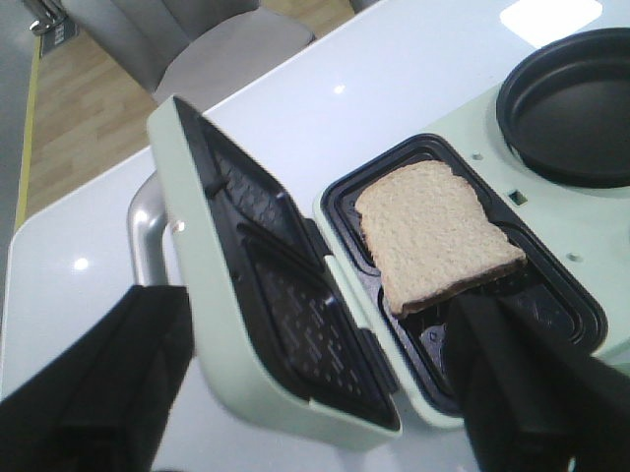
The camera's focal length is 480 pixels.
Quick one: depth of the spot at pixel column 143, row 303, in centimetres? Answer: 9.8 centimetres
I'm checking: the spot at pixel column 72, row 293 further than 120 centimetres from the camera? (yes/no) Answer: No
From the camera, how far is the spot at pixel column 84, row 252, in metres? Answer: 0.669 metres
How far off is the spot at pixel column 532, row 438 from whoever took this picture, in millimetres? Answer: 72 millimetres
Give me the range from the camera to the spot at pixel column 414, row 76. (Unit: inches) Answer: 24.2 inches
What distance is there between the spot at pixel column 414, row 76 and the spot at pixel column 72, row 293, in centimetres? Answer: 52.2 centimetres
